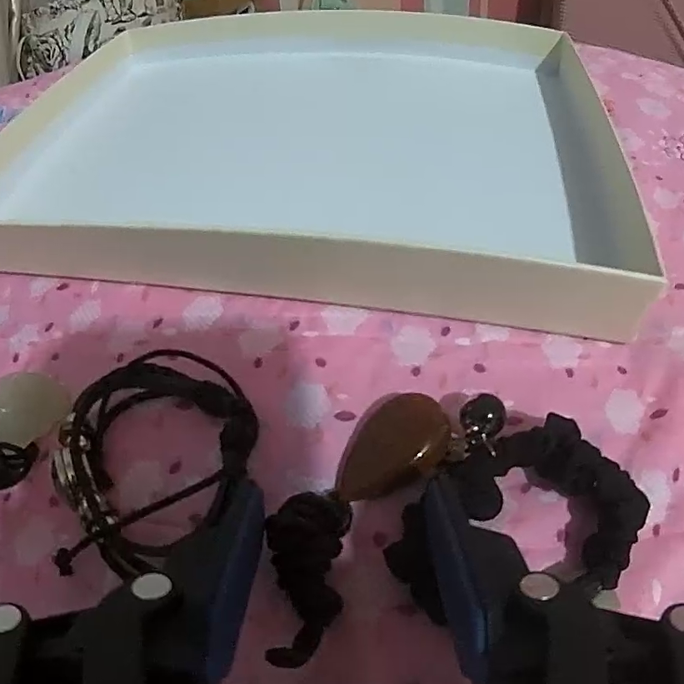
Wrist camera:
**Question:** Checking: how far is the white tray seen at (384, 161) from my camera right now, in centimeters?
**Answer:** I'd estimate 23.0 centimeters.

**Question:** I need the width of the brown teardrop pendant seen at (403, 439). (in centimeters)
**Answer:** Best guess: 3.3 centimeters.

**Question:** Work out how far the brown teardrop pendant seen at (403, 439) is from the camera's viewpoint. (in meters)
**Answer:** Estimated at 0.139 meters.

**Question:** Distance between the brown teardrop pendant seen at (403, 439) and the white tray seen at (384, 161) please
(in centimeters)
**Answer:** I get 14.7 centimeters.

